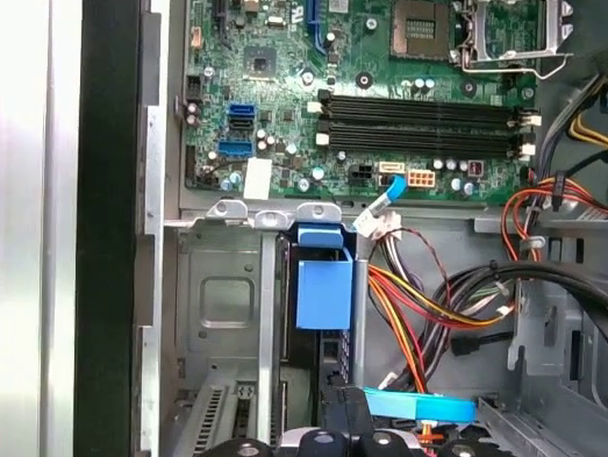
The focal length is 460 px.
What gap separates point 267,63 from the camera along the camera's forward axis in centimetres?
30.9

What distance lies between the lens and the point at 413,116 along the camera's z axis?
1.026 feet

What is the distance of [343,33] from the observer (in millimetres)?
313

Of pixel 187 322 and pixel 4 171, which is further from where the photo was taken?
pixel 187 322

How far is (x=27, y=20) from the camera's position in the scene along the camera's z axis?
148mm

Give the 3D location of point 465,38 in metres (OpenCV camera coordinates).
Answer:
(0.113, -0.133, 0.319)

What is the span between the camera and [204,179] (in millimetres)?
302

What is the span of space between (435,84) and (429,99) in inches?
0.46

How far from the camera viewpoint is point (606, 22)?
268 millimetres

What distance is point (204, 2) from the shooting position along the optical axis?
1.002ft

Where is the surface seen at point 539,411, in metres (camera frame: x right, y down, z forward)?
(0.162, 0.125, 0.309)

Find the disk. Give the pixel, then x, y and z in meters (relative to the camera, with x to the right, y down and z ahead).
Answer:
[323,295], at (0.008, 0.026, 0.175)

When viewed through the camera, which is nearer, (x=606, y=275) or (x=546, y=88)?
(x=606, y=275)

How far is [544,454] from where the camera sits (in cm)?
24.9

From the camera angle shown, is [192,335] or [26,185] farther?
[192,335]

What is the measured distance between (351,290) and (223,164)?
155 mm

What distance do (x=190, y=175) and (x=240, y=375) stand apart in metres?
0.144

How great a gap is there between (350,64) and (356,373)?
0.702ft
